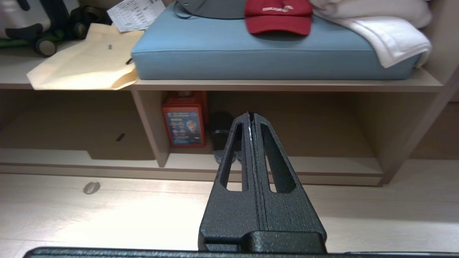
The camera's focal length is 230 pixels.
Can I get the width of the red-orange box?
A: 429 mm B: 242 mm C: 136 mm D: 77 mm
C
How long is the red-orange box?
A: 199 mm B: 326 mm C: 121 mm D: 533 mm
A
